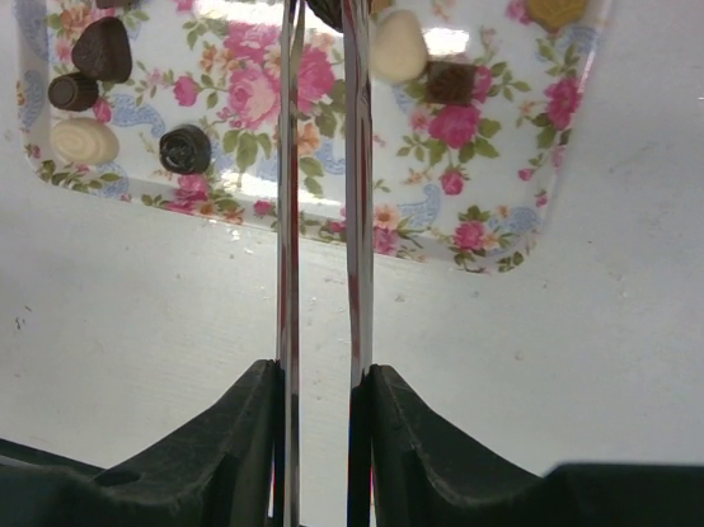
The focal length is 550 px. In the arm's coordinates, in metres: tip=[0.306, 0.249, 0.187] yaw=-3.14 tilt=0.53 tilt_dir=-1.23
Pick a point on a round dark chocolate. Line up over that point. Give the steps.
Round dark chocolate: at (184, 142)
Where the gripper would land: (384, 220)
Error right in the picture ≈ -0.109 m
Error up in the picture ≈ 0.041 m
Picture right, in the arm's axes = (cos(yaw), sin(yaw)) = (cos(-3.14), sin(-3.14)) = (-1.000, -0.002)
Picture up, in the arm's axes = (-sin(yaw), cos(yaw)) = (0.002, -1.000)
Move = error right × picture right + error up × picture up = -0.109 × (-1.000, -0.002) + 0.041 × (0.002, -1.000) = (0.109, -0.041) m
New position = tip + move = (0.306, 0.249) + (0.109, -0.041) = (0.415, 0.208) m
Distance to move = √(0.109² + (-0.041)²) = 0.116 m
Lined up already (within 0.02 m)? 0.116 ≥ 0.02, so no
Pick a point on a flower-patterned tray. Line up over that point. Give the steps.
Flower-patterned tray: at (469, 159)
Where the gripper would land: (384, 220)
Error right in the picture ≈ 0.043 m
Error up in the picture ≈ 0.035 m
Picture right, in the arm's axes = (cos(yaw), sin(yaw)) = (cos(-3.14), sin(-3.14)) = (-1.000, -0.002)
Picture up, in the arm's axes = (-sin(yaw), cos(yaw)) = (0.002, -1.000)
Move = error right × picture right + error up × picture up = 0.043 × (-1.000, -0.002) + 0.035 × (0.002, -1.000) = (-0.043, -0.035) m
New position = tip + move = (0.306, 0.249) + (-0.043, -0.035) = (0.263, 0.214) m
Distance to move = √((-0.043)² + (-0.035)²) = 0.055 m
Lined up already (within 0.02 m)? 0.055 ≥ 0.02, so no
